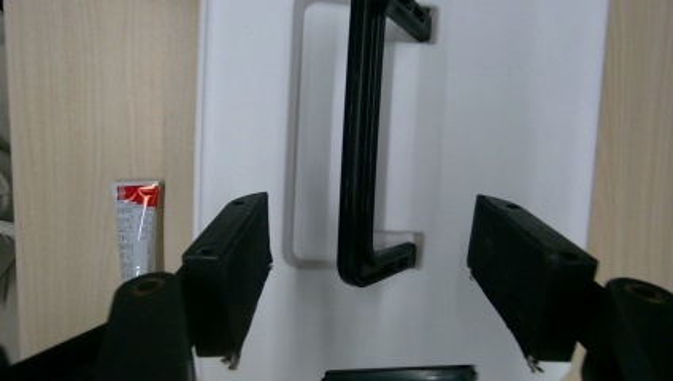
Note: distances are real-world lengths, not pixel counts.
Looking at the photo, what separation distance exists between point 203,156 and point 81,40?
204 millimetres

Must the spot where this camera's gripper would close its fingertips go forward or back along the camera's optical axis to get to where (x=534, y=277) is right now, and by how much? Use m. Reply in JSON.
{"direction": "back", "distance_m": 0.040}

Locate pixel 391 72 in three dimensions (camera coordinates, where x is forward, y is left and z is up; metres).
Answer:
(0.143, -0.023, 0.049)

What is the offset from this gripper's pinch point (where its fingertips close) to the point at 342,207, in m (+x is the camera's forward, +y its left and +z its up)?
(0.007, 0.007, 0.001)

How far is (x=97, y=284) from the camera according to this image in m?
0.264

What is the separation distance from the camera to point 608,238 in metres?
0.334

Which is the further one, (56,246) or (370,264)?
(56,246)

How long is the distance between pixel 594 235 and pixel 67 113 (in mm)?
466

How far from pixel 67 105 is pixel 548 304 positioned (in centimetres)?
31.5

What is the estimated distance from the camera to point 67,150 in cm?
25.4

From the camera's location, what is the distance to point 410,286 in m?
0.149

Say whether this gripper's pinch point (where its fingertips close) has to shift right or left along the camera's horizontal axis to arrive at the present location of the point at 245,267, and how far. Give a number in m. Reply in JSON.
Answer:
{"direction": "left", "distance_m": 0.030}

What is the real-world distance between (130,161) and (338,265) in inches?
8.55

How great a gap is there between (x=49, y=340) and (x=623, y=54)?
0.547 m

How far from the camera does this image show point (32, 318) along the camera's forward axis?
25.9 cm

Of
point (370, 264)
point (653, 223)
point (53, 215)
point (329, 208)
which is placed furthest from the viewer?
point (653, 223)

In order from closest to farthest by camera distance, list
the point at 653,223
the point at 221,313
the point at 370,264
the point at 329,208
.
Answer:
1. the point at 221,313
2. the point at 370,264
3. the point at 329,208
4. the point at 653,223

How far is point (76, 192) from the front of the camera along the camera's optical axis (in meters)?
0.257

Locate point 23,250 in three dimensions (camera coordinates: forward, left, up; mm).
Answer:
(255, 233, -44)

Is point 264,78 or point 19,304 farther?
point 19,304

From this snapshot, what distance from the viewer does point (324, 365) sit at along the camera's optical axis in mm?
145

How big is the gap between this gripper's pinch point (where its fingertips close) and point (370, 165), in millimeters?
17

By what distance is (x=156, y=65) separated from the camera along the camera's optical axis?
0.260 meters

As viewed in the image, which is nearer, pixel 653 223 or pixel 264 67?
pixel 264 67

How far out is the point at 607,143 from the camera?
32.6 centimetres

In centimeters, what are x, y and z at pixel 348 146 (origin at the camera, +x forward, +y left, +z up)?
(11.8, -0.4, 1.5)
